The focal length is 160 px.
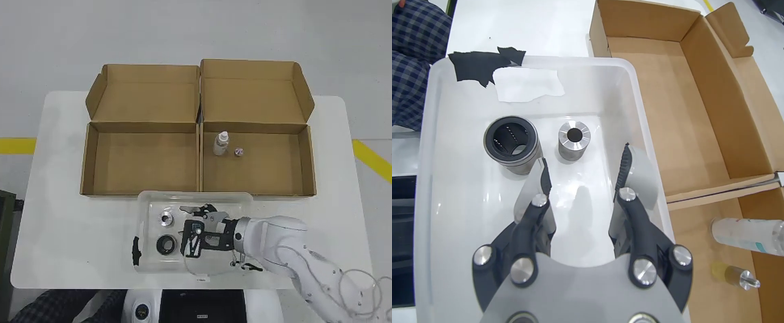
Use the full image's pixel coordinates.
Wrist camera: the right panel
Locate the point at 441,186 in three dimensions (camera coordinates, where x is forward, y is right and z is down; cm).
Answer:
(14.0, -12.9, 2.2)

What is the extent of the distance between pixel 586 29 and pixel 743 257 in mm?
494

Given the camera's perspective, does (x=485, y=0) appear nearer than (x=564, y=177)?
No

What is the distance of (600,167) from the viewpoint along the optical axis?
9.61 inches

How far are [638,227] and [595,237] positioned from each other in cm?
16.3

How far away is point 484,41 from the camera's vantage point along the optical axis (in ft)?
0.87

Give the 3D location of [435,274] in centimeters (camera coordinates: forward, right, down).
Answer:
(11.7, -11.7, 8.6)

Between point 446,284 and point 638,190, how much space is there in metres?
0.18

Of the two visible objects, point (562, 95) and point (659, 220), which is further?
point (562, 95)

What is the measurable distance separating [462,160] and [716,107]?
40.9cm

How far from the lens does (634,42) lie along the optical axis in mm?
314

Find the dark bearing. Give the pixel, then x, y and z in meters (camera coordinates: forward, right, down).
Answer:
(511, 143), at (0.208, -0.099, -0.023)

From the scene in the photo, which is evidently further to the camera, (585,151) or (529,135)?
(585,151)

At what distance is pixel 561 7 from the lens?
12.27 inches

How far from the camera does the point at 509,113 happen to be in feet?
0.76

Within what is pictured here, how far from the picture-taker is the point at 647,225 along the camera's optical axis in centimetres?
7.5

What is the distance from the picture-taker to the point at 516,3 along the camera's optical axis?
297 mm

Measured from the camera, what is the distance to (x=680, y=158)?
0.27 m
